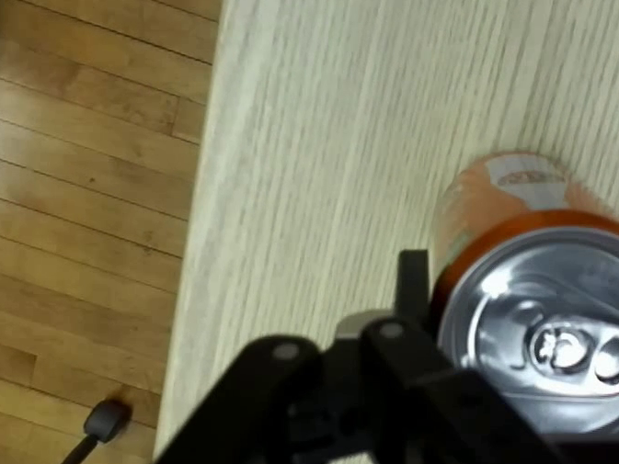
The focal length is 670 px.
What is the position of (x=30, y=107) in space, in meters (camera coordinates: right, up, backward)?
(-0.401, 0.185, -1.063)

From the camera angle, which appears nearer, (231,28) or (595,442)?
(595,442)

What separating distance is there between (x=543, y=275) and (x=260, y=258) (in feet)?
0.449

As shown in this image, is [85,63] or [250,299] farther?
[85,63]

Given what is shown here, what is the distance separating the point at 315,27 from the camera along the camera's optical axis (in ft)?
0.759

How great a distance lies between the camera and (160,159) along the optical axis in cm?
104.2

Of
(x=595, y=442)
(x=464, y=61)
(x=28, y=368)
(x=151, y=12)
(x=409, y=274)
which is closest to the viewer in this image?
(x=595, y=442)

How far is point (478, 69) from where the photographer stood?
223mm

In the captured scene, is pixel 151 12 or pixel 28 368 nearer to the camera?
pixel 151 12

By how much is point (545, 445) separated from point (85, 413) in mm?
1189

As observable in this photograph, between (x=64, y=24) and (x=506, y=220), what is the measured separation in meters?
1.001

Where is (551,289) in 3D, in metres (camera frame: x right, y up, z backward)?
(0.051, -0.012, -0.137)

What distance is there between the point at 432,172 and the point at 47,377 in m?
1.071

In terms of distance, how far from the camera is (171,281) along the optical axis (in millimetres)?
1085

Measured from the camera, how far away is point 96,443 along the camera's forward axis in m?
1.102

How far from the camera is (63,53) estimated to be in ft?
3.385

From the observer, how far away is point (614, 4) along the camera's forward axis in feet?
0.685

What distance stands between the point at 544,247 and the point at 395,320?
3.8 cm

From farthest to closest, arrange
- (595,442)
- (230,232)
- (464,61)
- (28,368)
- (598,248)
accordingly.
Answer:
(28,368), (230,232), (464,61), (598,248), (595,442)

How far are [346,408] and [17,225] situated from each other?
1094 millimetres

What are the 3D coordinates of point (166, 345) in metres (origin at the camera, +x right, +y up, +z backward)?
(-0.219, -0.177, -1.113)

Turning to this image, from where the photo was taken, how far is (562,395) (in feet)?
0.464

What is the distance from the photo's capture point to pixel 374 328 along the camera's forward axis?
12.2 centimetres
